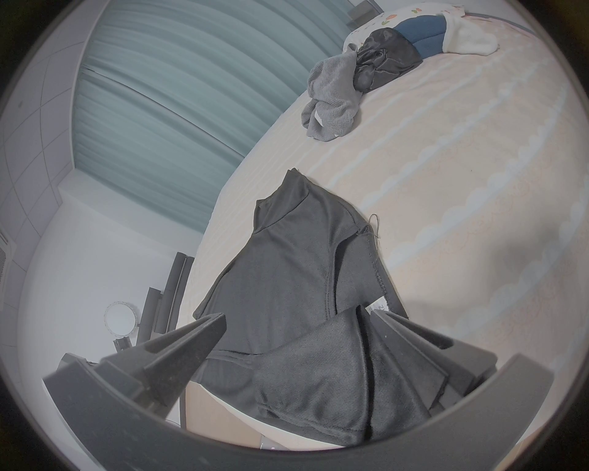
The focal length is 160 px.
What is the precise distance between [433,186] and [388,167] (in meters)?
0.06

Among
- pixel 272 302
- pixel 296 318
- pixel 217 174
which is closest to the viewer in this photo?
pixel 296 318

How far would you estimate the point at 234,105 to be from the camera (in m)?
1.08

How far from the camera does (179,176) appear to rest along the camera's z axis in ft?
5.31

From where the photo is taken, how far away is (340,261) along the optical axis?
17.1 cm

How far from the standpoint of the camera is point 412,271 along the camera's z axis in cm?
11.5

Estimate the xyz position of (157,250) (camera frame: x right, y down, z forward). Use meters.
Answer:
(-1.959, 0.218, 1.854)

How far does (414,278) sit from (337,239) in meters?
0.09

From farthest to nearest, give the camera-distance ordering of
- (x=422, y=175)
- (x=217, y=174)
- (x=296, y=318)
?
1. (x=217, y=174)
2. (x=296, y=318)
3. (x=422, y=175)

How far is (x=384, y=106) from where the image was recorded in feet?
0.70

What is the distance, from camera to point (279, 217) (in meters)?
0.29

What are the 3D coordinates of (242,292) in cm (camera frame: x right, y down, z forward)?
(-10.4, 11.5, 30.2)

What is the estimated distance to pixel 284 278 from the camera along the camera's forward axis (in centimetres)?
22.9

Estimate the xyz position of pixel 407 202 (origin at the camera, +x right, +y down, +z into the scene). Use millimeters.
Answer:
(117, -34, 139)

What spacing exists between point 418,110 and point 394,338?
0.28 metres

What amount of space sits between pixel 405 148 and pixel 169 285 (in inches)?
100.66

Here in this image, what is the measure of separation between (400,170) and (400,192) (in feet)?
0.10

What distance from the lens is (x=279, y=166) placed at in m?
0.47

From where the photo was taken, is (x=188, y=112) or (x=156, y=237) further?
(x=156, y=237)

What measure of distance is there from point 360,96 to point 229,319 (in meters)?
0.58

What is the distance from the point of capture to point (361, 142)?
226 millimetres

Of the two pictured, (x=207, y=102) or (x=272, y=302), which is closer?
(x=272, y=302)

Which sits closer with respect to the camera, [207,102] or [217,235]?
[217,235]
